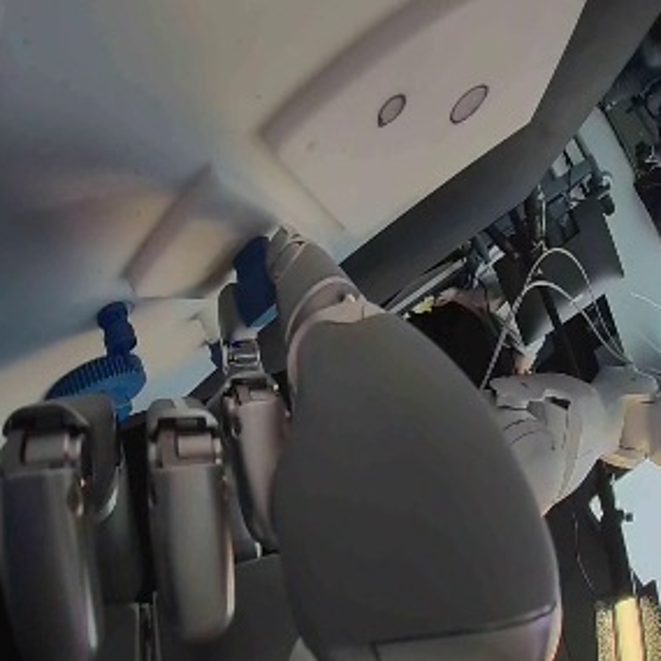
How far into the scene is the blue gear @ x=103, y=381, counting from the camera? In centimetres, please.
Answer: 13.2 centimeters
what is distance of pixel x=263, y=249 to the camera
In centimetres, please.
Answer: 13.0 centimeters
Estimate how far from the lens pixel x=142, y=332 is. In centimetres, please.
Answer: 14.7 centimeters
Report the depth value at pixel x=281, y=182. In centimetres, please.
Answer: 11.9 centimeters
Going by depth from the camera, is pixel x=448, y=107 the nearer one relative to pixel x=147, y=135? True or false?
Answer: false
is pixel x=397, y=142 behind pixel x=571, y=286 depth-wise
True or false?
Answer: false
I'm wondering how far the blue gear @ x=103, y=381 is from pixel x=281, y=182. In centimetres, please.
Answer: 11.7 centimeters
